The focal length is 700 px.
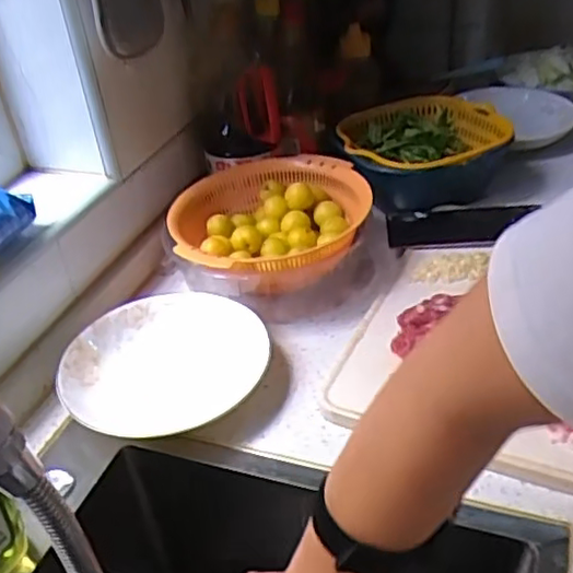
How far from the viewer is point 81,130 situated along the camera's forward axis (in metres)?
0.805

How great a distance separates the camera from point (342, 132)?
3.171 feet

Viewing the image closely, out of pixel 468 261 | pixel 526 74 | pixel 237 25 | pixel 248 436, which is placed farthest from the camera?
pixel 526 74

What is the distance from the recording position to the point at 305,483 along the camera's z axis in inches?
23.07

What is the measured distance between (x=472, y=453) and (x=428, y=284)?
1.430ft

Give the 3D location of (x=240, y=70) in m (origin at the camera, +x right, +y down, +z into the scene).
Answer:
(-0.068, -0.317, 1.041)

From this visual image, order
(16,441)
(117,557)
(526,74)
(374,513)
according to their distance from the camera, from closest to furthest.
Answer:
(16,441)
(374,513)
(117,557)
(526,74)

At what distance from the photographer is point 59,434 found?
2.136 feet

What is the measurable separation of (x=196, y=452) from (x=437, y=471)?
0.313 meters

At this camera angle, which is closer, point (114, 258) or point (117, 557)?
point (117, 557)

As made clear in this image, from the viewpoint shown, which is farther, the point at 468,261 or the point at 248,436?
the point at 468,261

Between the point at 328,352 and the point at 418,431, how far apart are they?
0.367m

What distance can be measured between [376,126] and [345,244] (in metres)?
0.402

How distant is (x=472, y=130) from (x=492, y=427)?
78.4 cm

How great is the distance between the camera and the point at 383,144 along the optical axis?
979 mm

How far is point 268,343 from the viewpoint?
69.7cm

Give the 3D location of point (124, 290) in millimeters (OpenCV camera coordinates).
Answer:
(-191, 5, 823)

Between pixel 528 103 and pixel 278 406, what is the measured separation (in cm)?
76.4

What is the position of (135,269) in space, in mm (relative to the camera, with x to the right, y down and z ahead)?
(-182, -20, 843)

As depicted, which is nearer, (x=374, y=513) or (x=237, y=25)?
(x=374, y=513)

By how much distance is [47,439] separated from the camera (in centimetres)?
64.7

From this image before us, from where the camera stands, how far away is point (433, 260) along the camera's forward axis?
783mm

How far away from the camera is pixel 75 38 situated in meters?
0.733
